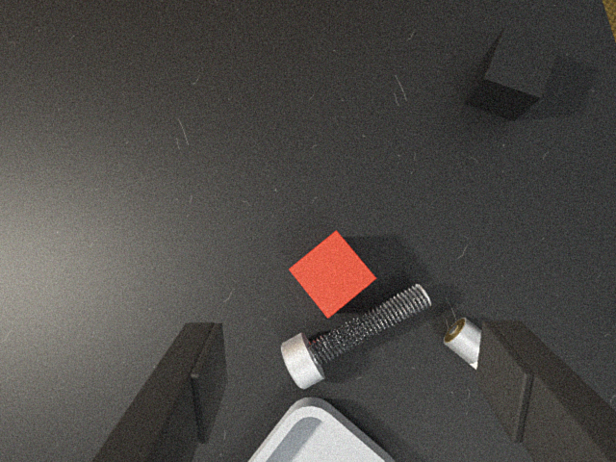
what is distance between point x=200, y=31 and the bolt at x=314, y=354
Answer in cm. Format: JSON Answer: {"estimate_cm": 30.7}
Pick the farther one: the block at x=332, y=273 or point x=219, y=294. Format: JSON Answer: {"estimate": "point x=219, y=294"}
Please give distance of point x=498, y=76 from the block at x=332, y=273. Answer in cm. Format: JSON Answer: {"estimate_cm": 19.5}
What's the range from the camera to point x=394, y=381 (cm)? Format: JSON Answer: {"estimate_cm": 30.8}
